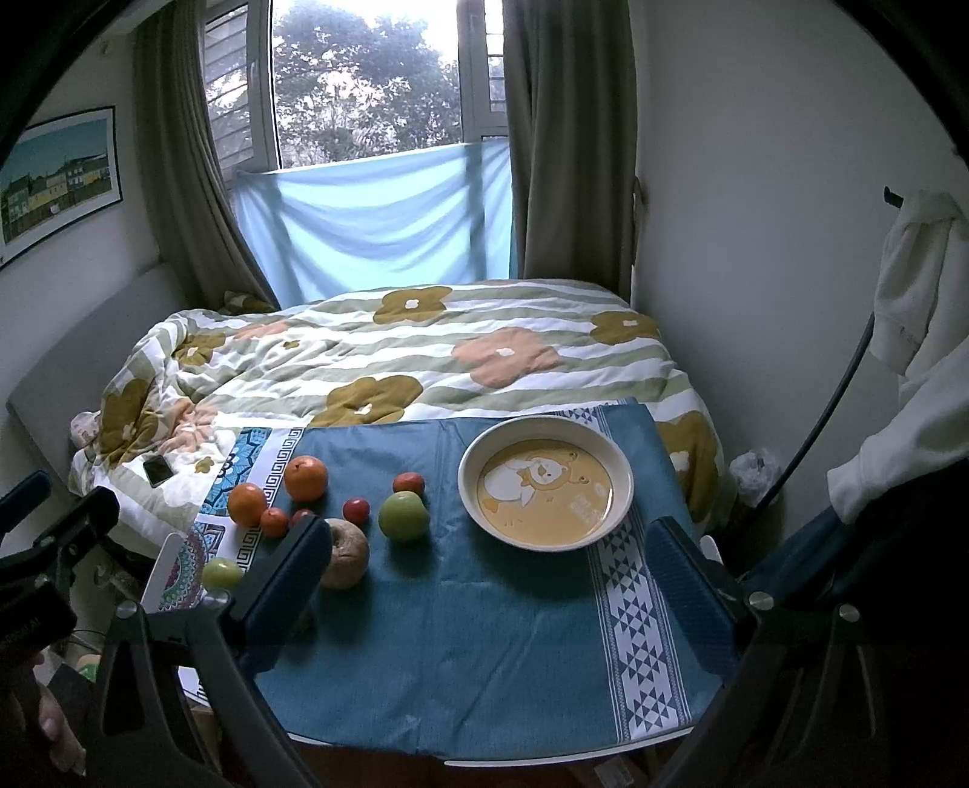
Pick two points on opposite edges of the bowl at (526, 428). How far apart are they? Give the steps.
True span ≈ 19.9 cm
Edge pixels: (458, 483), (633, 483)
Span in pixels = 633 − 458 = 175 px
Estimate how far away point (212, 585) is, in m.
0.29
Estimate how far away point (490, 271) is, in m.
1.66
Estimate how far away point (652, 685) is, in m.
0.24
